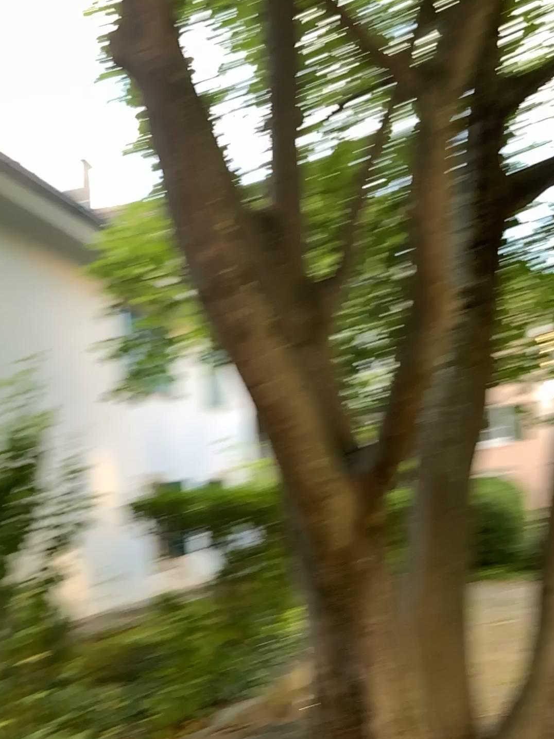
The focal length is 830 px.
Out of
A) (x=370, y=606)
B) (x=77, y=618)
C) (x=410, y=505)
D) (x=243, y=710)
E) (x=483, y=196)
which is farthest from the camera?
(x=243, y=710)

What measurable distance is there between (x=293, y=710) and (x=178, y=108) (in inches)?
126

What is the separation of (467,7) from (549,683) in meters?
2.67

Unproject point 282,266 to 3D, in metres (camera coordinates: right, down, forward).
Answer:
(0.02, -0.34, 2.69)

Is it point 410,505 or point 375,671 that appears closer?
point 410,505

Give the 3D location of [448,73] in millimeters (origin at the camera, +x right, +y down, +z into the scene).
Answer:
(495, -855, 2387)

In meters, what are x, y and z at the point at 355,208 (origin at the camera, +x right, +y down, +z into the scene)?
(0.33, -0.68, 3.51)

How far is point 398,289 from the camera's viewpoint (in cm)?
351

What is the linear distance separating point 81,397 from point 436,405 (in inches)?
101

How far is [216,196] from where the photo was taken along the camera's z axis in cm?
263

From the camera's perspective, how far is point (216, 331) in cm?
268

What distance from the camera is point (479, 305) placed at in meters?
2.67

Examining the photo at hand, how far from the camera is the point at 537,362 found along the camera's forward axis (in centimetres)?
406

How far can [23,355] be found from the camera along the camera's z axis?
4.51m

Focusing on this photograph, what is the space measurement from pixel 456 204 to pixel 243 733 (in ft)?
9.98

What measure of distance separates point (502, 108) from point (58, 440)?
311cm

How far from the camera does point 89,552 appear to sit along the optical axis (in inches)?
173

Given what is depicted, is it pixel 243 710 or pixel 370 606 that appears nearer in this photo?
pixel 370 606

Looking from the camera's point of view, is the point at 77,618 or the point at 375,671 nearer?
the point at 375,671

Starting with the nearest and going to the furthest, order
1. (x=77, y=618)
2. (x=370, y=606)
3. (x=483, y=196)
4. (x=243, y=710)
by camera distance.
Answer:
(x=483, y=196)
(x=370, y=606)
(x=77, y=618)
(x=243, y=710)

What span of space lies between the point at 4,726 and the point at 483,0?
3204 millimetres

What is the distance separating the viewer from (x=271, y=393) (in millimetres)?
2778

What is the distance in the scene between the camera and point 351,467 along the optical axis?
2.96 meters
